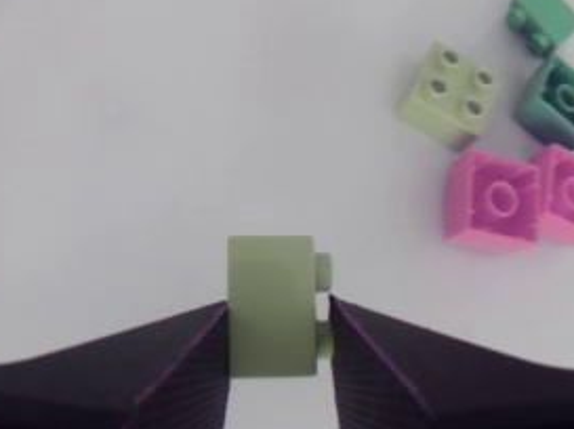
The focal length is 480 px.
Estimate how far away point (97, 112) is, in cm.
17.6
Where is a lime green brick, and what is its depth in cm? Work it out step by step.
Location: (270, 305)
Endpoints: (279, 236), (279, 377)
Apparent size = 377 - 236 = 141 px
Real size ≈ 3.0 cm
Depth = focal length * real size / apparent size = 480 * 3.0 / 141 = 10.2 cm
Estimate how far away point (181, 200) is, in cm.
17.0
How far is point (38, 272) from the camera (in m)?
0.155
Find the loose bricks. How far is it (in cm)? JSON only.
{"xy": [522, 196], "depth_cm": 16.8}
